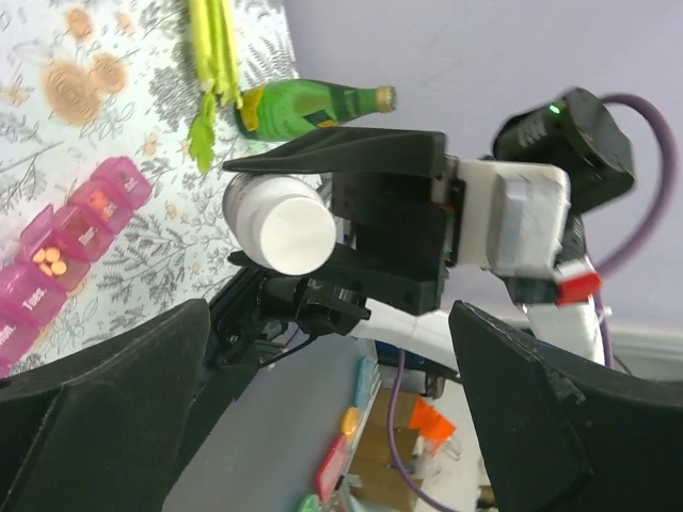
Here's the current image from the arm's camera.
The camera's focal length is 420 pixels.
Looking at this photo, is pixel (274, 340) farther from the camera than pixel (321, 296)? True or false? true
Looking at this photo, is pixel (480, 229) farther from the camera than pixel (49, 272)? True or false? false
Looking at this photo, is pixel (72, 376) farther from the camera than pixel (42, 101)? True or false? false
camera to pixel (292, 333) distance pls
I need it in cm. 65.1 cm
